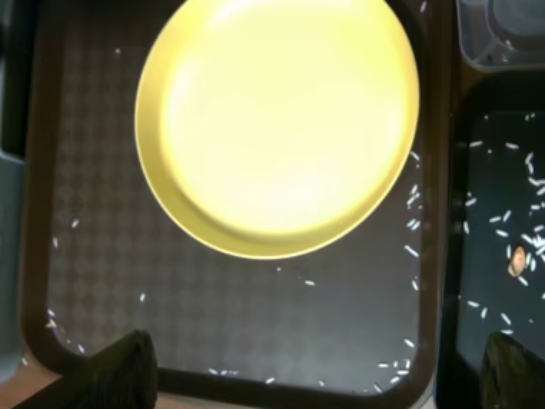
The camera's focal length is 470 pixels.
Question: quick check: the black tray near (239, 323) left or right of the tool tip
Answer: Left

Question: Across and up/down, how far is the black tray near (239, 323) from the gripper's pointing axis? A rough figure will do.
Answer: Left by 5 centimetres, down by 12 centimetres

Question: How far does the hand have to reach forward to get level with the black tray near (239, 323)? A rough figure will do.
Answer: 17 centimetres

